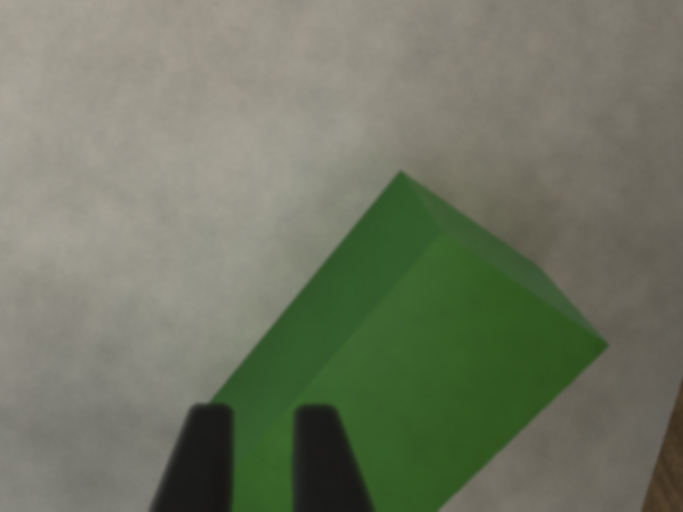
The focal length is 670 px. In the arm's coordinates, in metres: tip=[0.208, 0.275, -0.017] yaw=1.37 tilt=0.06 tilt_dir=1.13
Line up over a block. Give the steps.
Block: pixel (407, 356)
Where the gripper would land: (246, 210)
Gap right in the picture ≈ 0.032 m
Gap up in the picture ≈ -0.019 m
Picture right, in the arm's axes = (cos(yaw), sin(yaw)) = (cos(1.37), sin(1.37)) = (0.199, 0.980)
Picture up, in the arm's axes = (-sin(yaw), cos(yaw)) = (-0.980, 0.199)
Move = gap right × picture right + gap up × picture up = 0.032 × (0.199, 0.980) + (-0.019) × (-0.980, 0.199) = (0.025, 0.028) m
New position = tip + move = (0.208, 0.275) + (0.025, 0.028) = (0.233, 0.303) m
Distance to move = √(0.025² + 0.028²) = 0.038 m
Lined up before moving (within 0.02 m)? 0.038 ≥ 0.02, so no
